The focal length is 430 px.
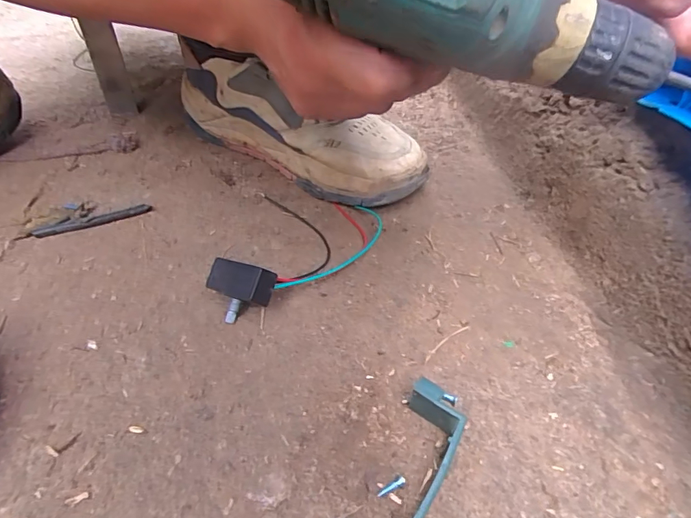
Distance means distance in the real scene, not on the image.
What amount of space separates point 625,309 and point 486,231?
124 millimetres

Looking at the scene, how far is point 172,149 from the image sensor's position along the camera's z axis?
440 mm

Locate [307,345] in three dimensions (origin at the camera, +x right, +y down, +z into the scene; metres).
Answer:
(-0.025, 0.056, 0.281)

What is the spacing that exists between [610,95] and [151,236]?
31.8 cm

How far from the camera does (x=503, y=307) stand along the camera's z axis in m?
0.317

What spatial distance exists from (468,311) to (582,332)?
0.255 feet

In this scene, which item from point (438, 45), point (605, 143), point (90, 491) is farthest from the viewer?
point (605, 143)

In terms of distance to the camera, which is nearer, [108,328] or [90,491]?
[90,491]

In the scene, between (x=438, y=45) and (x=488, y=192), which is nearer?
(x=438, y=45)

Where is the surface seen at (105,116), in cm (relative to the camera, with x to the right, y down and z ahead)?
(-26.8, -15.9, 48.5)

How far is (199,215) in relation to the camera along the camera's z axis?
1.215 feet

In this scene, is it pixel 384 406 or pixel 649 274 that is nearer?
pixel 384 406

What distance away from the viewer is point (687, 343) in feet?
0.832

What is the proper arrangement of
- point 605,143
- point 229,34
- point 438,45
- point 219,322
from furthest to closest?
point 605,143, point 219,322, point 229,34, point 438,45

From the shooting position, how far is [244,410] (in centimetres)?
24.6

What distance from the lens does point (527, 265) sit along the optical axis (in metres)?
0.346

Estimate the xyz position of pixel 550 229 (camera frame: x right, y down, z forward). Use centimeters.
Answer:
(17.2, -2.5, 36.4)

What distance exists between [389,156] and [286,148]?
0.330 feet

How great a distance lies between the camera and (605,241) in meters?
0.312

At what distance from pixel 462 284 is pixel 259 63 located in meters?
0.246

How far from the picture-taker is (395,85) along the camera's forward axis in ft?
0.702

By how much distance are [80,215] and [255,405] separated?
225 mm

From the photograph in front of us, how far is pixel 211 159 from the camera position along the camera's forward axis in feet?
1.429
